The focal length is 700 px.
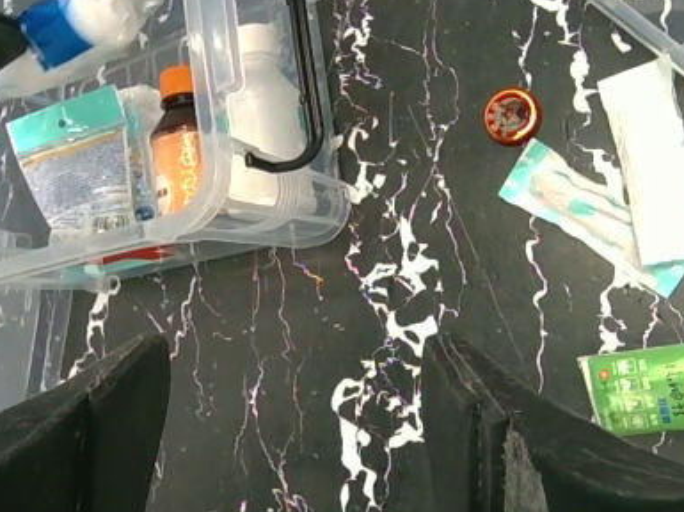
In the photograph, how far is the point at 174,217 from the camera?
271 mm

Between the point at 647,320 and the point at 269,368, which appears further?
the point at 269,368

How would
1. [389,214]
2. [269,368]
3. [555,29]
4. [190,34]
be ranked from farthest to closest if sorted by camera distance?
[269,368]
[389,214]
[555,29]
[190,34]

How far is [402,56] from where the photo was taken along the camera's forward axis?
0.362 meters

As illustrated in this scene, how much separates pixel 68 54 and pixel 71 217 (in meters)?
0.122

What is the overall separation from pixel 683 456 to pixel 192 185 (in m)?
0.264

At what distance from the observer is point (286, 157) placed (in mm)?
340

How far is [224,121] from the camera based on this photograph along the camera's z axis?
0.266 meters

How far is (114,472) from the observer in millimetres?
108

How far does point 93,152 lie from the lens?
40.3cm

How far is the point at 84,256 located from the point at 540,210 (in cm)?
20.2

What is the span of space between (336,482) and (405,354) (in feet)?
0.261

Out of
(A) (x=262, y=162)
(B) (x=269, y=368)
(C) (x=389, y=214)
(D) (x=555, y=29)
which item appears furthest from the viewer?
(B) (x=269, y=368)

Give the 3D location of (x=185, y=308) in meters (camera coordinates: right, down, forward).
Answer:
(-0.094, 0.032, 0.420)

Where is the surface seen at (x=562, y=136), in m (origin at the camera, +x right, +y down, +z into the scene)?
(0.101, -0.055, 0.322)

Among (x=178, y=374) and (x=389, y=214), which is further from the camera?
(x=178, y=374)

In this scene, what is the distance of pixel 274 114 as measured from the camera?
0.349m

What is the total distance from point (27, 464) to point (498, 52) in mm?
309

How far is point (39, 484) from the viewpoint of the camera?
0.078 m

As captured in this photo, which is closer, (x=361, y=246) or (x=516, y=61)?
(x=516, y=61)

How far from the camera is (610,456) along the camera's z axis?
0.265ft

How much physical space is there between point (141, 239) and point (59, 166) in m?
0.165

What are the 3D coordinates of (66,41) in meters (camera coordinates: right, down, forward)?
(-0.122, -0.095, 0.308)
